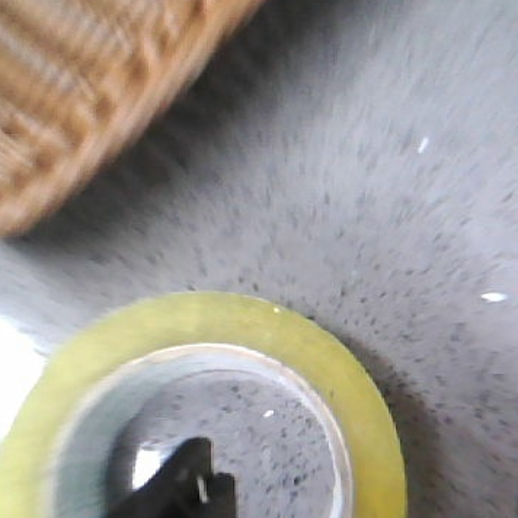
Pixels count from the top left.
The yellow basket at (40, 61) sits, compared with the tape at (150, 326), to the left in the photo.
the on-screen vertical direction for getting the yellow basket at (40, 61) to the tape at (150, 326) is down
